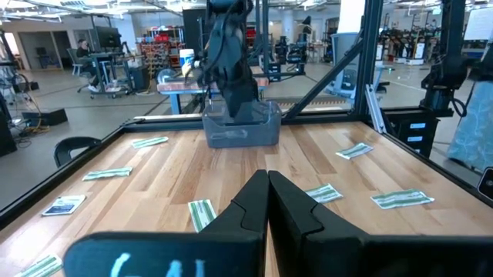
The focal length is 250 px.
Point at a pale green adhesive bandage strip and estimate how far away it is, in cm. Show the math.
Pixel: (202, 212)
Opposite edges: (192, 217), (213, 211)
Size in pixels = √((213 - 192)² + (217 - 211)²) = 22 px
True size ≈ 3.4 cm
Depth = focal length × true size / size in pixels = 250 × 3.4 / 22 = 38.6 cm
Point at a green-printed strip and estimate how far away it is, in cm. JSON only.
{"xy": [411, 191], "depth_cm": 41.8}
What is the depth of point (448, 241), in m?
0.035
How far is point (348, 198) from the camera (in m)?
0.406
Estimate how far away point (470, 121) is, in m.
2.056
